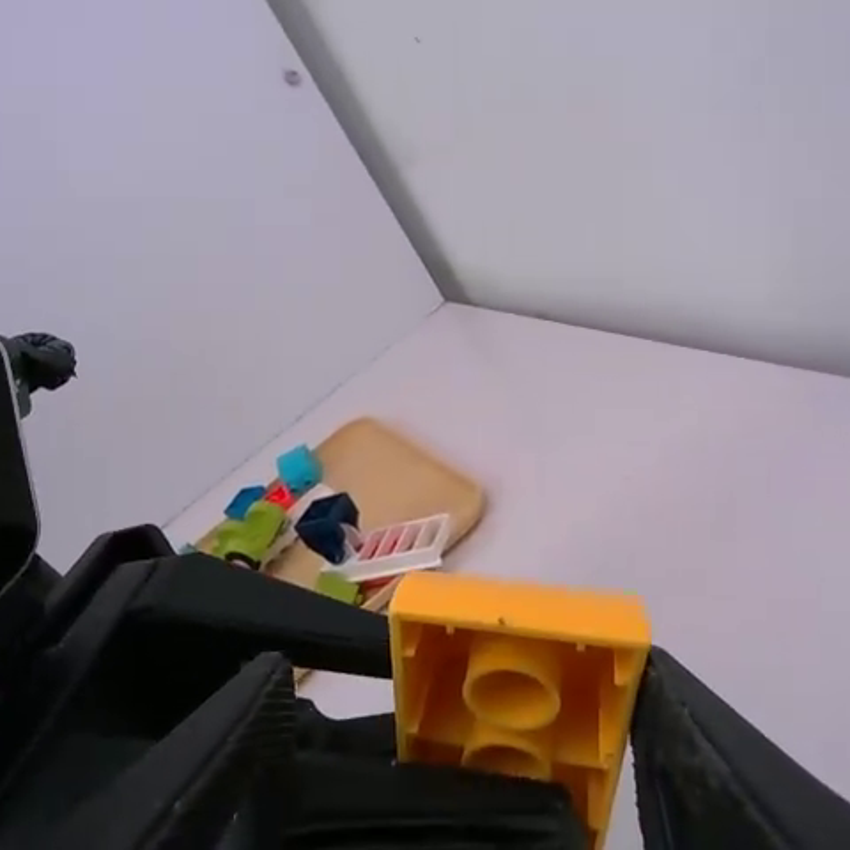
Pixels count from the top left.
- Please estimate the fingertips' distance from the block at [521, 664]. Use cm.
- approx. 1.2 cm
